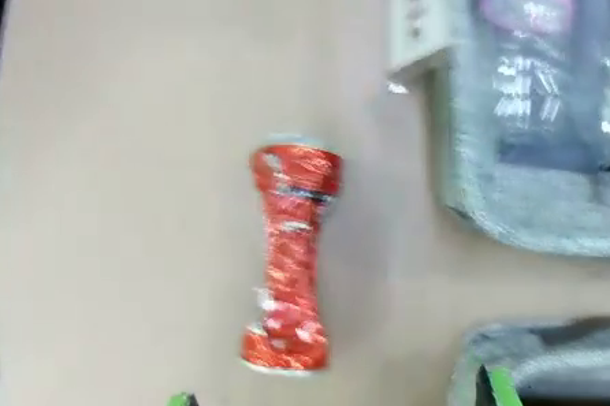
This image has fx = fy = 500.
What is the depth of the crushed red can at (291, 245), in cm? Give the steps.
Physical span ~ 12.1 cm
Endpoints: (285, 374), (297, 139)
Span in pixels = sqrt((297 - 285)**2 + (374 - 139)**2) = 235 px
Distance from the camera = focal length * physical span / span in pixels = 500 * 12.1 / 235 = 25.7 cm
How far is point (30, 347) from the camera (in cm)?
32.1
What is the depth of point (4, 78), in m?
0.306
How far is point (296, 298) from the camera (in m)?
0.253
